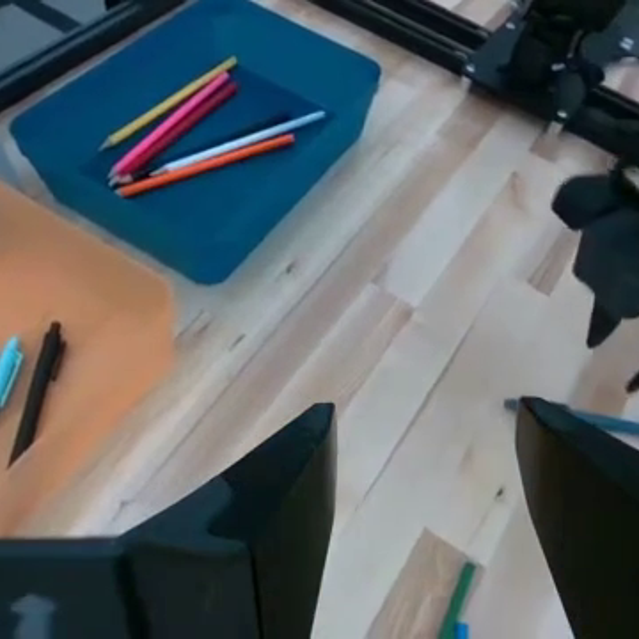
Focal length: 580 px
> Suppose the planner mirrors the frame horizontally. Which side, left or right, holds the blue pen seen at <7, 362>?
right
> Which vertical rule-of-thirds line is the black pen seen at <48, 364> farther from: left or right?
right
